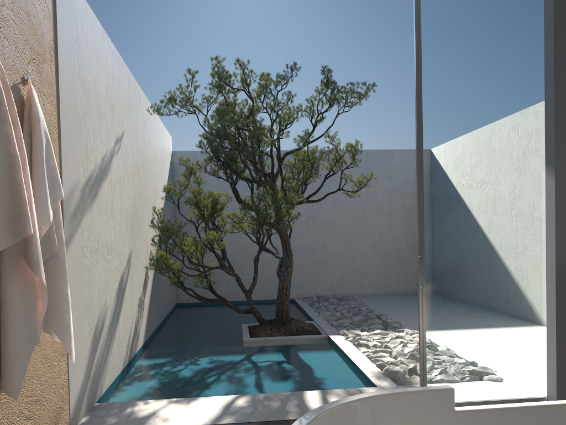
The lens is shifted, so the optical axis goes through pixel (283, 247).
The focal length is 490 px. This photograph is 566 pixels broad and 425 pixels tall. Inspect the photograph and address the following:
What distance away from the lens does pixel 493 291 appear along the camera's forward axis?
3.34 m

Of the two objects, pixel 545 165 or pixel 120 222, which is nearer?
pixel 545 165

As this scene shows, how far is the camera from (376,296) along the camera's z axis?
910 centimetres

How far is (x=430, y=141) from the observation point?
3.26m

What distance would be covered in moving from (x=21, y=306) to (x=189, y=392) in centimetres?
203

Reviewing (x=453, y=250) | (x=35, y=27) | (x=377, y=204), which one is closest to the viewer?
(x=35, y=27)

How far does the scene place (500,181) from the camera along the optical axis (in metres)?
3.32

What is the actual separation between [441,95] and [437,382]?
1.93 metres

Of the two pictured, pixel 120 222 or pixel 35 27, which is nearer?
pixel 35 27

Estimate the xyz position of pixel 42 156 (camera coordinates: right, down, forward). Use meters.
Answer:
(-1.21, -0.46, 2.47)

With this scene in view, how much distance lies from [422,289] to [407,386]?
99 centimetres

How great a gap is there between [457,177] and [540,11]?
4.16 ft

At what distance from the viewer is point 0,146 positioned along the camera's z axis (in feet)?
6.85

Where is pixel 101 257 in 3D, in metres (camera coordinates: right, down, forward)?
(-1.45, 0.08, 3.89)

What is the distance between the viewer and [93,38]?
3.82 m

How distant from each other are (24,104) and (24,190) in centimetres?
62

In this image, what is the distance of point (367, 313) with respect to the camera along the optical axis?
7.07m

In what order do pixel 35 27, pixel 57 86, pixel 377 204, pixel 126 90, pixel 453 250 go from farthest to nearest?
1. pixel 377 204
2. pixel 126 90
3. pixel 453 250
4. pixel 57 86
5. pixel 35 27

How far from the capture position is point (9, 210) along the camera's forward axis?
2.12 meters

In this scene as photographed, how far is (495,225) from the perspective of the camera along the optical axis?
3.32m

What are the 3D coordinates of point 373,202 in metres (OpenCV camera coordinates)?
(1.71, -0.85, 9.23)

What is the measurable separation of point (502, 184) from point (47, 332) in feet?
9.68

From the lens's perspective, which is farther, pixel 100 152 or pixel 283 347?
pixel 283 347
